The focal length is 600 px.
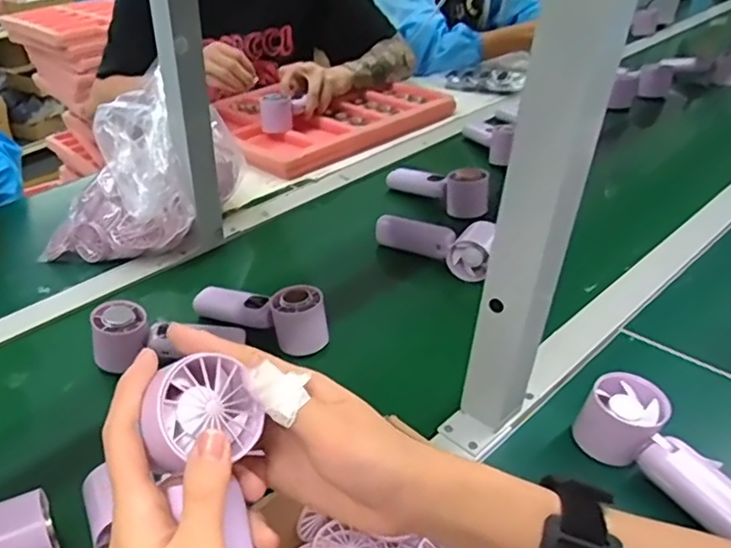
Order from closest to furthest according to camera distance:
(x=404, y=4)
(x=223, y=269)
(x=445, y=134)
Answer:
(x=223, y=269) < (x=445, y=134) < (x=404, y=4)

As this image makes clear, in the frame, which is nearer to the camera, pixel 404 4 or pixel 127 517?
pixel 127 517

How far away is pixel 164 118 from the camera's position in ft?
2.312

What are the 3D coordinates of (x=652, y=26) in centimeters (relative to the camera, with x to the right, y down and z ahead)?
(68.0, -59.9, 165.5)

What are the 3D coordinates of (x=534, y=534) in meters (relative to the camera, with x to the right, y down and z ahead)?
(0.079, 0.126, 0.300)

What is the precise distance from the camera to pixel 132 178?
73.9 centimetres

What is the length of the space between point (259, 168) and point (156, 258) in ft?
0.876

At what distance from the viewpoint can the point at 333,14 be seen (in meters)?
1.216

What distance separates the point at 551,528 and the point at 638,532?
42 millimetres

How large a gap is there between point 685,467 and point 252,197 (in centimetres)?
64.3

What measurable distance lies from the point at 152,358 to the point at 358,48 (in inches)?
42.93

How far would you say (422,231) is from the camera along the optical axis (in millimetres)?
759

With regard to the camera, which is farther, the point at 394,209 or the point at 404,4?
the point at 404,4

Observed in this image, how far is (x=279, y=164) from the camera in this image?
0.943 meters

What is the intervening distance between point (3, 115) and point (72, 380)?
2.066 m

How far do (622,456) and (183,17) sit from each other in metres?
0.584

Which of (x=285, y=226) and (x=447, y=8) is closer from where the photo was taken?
(x=285, y=226)

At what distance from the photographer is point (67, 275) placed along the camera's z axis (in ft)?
2.418

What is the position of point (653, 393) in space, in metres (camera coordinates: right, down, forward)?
(0.220, 0.096, 0.511)

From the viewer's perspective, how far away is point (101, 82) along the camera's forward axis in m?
1.143

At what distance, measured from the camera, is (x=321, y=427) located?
0.924ft

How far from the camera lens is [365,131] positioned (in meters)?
1.071

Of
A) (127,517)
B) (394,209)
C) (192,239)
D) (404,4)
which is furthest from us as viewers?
(404,4)
